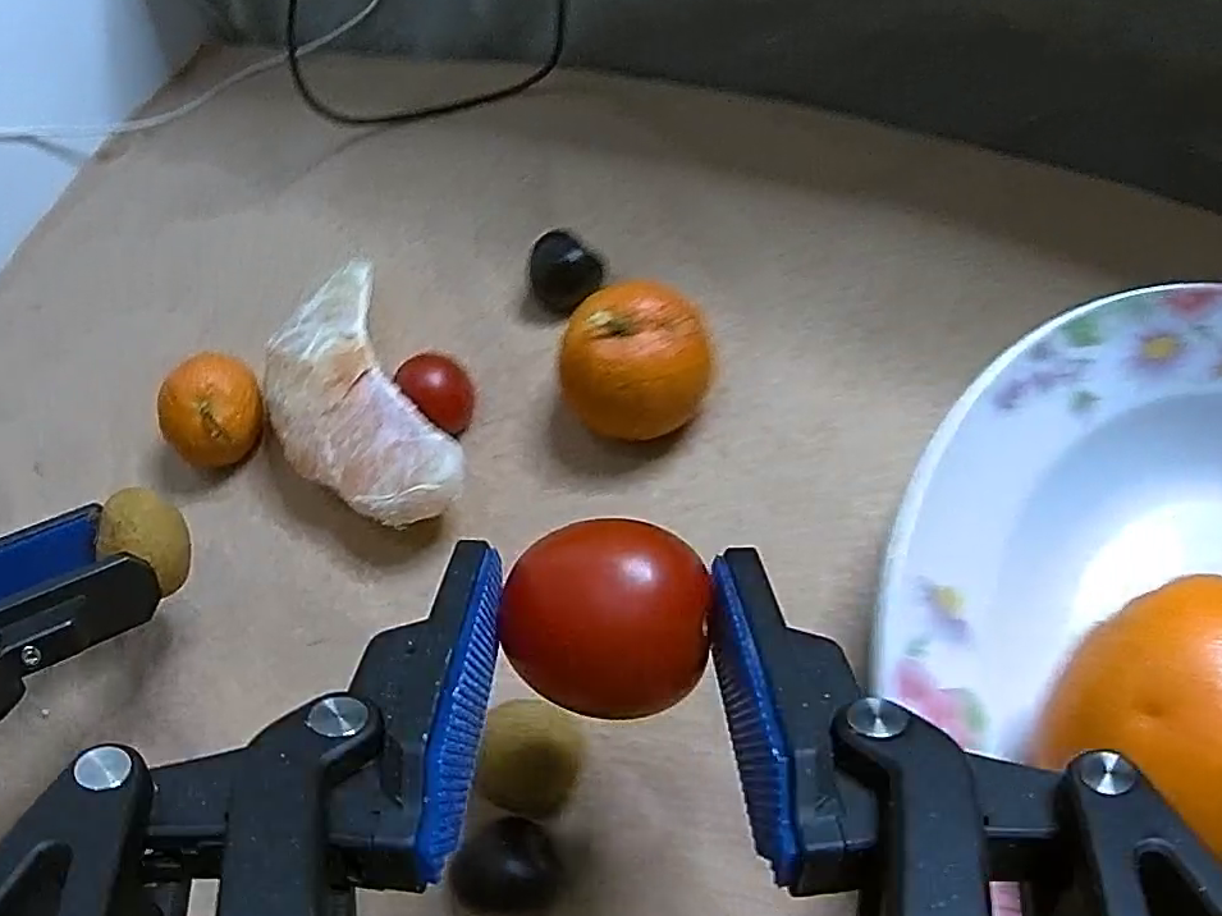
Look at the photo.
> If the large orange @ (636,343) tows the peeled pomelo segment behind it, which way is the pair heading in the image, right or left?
right
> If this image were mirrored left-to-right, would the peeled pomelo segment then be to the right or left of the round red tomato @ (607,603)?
right
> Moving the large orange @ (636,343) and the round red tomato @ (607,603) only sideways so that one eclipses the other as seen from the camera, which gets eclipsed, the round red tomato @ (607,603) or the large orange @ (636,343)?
the large orange
